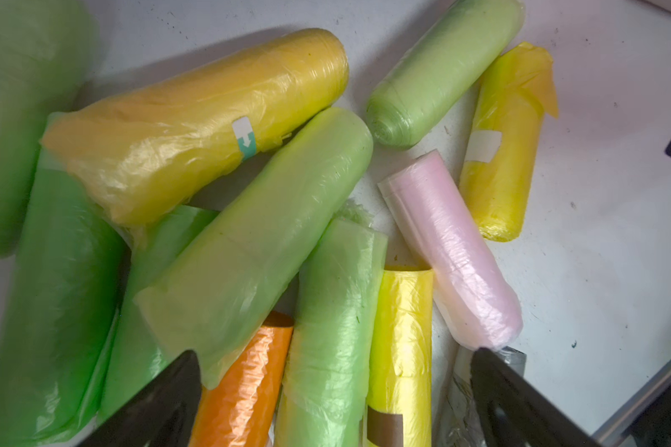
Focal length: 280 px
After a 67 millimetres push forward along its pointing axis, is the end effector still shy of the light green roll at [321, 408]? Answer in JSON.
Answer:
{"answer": false}
